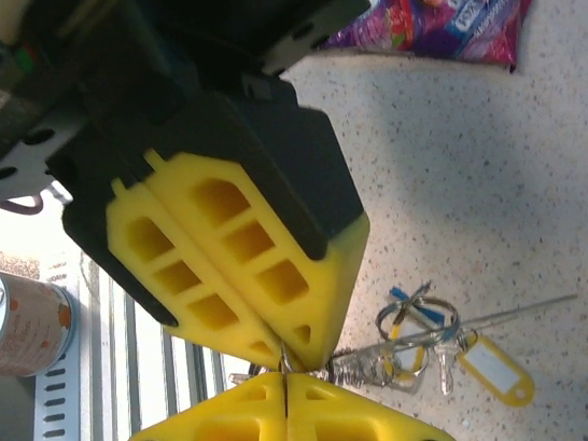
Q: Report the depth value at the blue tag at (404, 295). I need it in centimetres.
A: About 28.0 centimetres from the camera.
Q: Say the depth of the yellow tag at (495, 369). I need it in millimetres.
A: That's 253 millimetres.
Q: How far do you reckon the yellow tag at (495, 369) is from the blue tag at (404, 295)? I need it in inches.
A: Roughly 2.7 inches.
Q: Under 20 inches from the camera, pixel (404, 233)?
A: Yes.
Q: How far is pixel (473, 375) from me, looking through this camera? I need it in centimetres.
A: Looks like 25.5 centimetres.
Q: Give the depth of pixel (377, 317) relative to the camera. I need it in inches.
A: Roughly 10.9 inches from the viewpoint.
